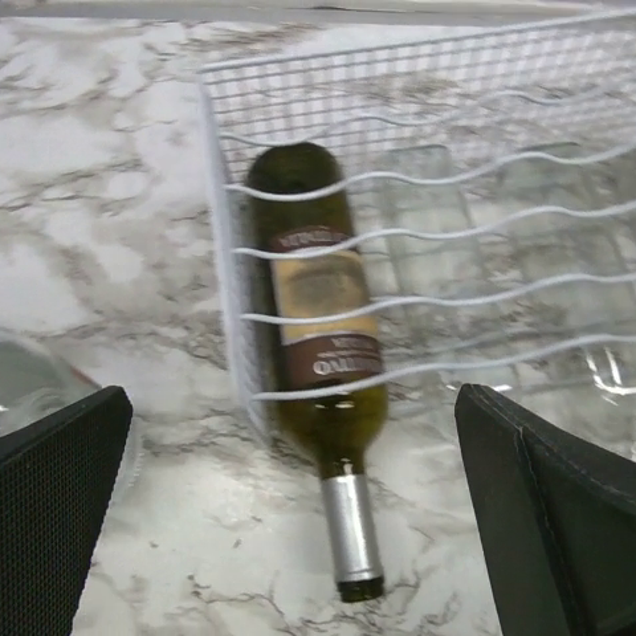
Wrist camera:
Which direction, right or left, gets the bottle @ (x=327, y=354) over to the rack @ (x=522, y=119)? Right
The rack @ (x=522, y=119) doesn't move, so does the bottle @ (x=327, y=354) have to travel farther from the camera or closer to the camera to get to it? Farther
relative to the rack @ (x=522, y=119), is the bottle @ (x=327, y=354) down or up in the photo Down
